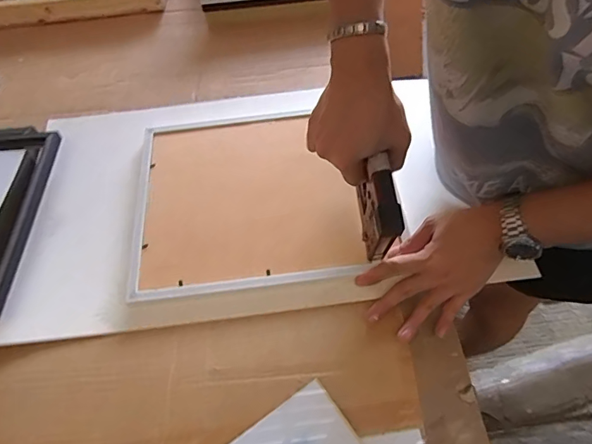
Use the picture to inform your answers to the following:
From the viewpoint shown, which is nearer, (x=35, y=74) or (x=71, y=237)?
(x=71, y=237)

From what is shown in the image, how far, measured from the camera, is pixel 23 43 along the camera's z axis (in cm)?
82.2

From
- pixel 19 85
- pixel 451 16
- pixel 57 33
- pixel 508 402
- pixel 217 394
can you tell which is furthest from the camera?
pixel 508 402

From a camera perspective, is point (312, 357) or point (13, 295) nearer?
point (312, 357)

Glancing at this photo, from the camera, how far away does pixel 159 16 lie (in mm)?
832

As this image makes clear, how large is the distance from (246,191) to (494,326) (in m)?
0.567

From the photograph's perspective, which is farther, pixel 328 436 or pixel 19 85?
pixel 19 85

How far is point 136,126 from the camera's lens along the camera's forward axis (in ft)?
2.170

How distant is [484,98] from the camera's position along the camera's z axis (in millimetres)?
359

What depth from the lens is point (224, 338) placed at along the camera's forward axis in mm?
485

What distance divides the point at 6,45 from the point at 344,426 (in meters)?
0.865

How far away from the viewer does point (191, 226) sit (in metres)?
0.555

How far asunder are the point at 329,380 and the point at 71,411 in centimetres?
25.8

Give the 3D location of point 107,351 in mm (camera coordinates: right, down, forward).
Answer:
(-198, 137, 481)

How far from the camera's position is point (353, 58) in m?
0.397

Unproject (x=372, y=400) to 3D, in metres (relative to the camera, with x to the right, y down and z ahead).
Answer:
(0.075, 0.173, 0.433)

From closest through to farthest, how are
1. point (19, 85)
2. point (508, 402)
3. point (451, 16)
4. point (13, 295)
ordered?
point (451, 16) → point (13, 295) → point (19, 85) → point (508, 402)

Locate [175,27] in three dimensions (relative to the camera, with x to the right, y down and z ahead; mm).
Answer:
(-217, -353, 806)

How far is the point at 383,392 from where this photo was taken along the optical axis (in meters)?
0.436

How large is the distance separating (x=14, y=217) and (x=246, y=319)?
1.041ft

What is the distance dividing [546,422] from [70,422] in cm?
108.5

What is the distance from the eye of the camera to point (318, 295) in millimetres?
512

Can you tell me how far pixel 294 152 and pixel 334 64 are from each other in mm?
193
